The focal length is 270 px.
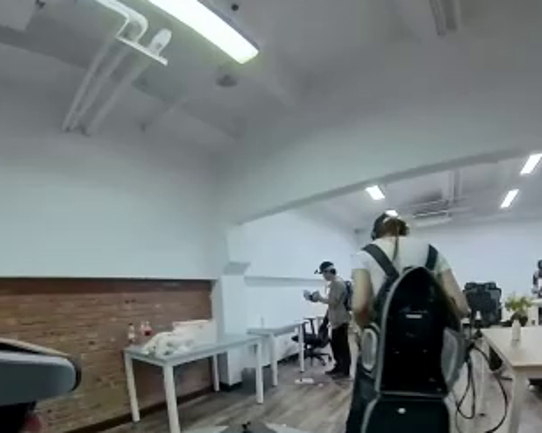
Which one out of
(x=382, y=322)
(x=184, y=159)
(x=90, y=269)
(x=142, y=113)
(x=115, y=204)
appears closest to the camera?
(x=382, y=322)

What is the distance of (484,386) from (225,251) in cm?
342.8

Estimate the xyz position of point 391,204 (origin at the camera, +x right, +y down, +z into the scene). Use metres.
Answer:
(2.784, -0.369, 6.138)

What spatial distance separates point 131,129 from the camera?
107.33 inches

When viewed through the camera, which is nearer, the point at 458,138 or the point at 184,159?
the point at 458,138

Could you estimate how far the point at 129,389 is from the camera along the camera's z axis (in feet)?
6.400

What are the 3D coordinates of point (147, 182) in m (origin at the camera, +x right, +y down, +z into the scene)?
(-1.296, -0.402, 2.725)

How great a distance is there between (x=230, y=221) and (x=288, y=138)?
3.939 feet

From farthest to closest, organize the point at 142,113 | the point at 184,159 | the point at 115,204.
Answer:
the point at 184,159, the point at 142,113, the point at 115,204

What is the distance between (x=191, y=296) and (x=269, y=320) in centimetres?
150.4

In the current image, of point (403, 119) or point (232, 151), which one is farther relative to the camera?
point (232, 151)

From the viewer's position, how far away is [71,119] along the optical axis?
2018 mm

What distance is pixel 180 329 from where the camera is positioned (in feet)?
6.516

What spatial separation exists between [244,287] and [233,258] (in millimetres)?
490

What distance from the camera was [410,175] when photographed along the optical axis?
2414mm

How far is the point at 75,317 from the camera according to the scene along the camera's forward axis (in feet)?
6.010

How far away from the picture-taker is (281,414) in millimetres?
2070

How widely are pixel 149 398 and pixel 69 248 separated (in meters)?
1.679

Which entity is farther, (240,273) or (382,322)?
(240,273)

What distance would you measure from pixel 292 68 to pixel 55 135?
2355 millimetres

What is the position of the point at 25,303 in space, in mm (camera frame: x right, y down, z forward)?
(-1967, 565, 1546)

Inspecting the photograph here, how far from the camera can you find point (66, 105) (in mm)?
2180

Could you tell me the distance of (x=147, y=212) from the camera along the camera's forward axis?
103.70 inches
